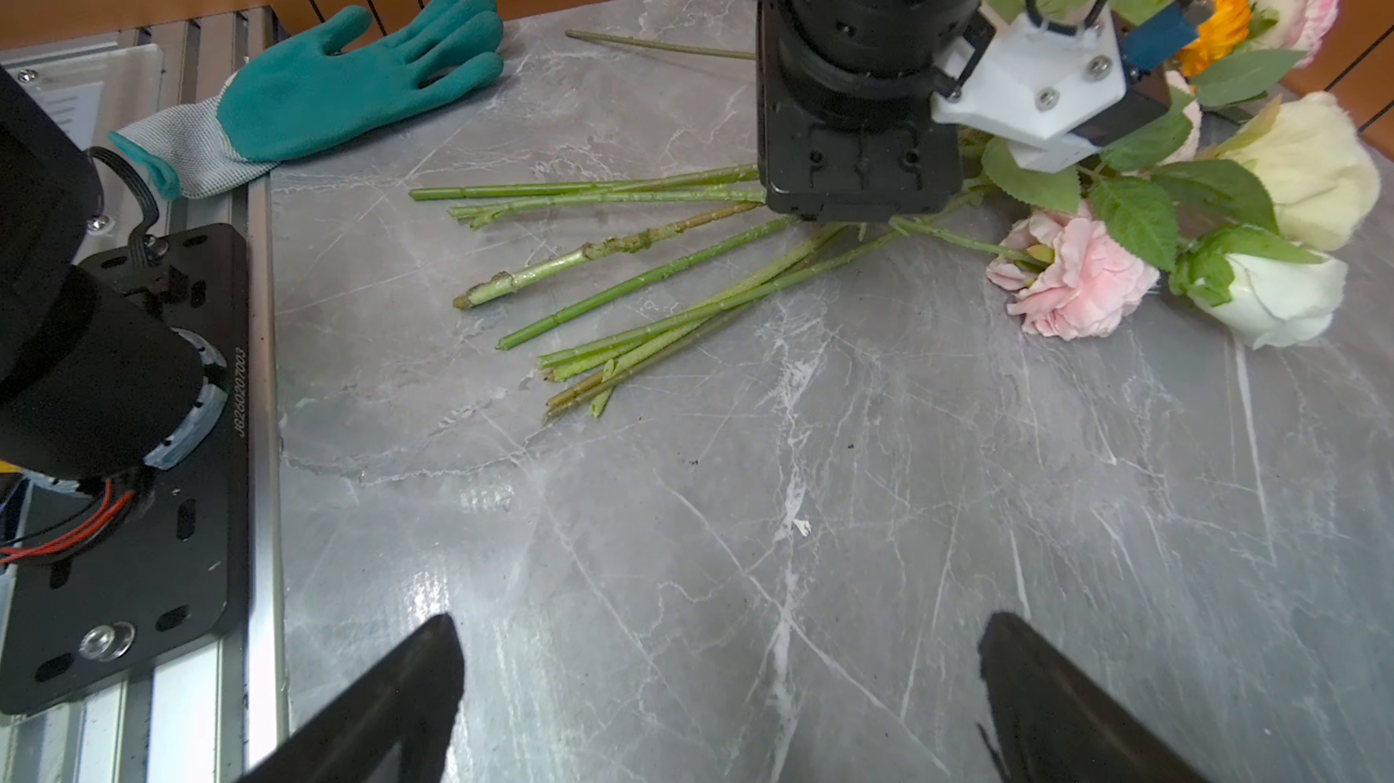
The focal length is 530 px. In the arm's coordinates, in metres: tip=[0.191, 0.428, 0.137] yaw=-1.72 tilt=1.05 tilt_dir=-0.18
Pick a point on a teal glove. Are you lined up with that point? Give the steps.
Teal glove: at (303, 98)
Going straight down, the gripper lands at: (708, 679)
Error right in the picture ~ -0.259 m
Error up in the picture ~ 0.286 m
Picture right, in the arm's axes = (cos(yaw), sin(yaw)) = (cos(-1.72), sin(-1.72)) = (-0.149, -0.989)
Picture up, in the arm's axes = (-sin(yaw), cos(yaw)) = (0.989, -0.149)
Move = error right * picture right + error up * picture up = -0.259 * (-0.149, -0.989) + 0.286 * (0.989, -0.149) = (0.321, 0.214) m
Goal = tip + move = (0.191, 0.428) + (0.321, 0.214) = (0.512, 0.642) m
Length of the move = sqrt(0.321**2 + 0.214**2) = 0.386 m
Lined up (within 0.02 m)? 0.386 >= 0.02, so no
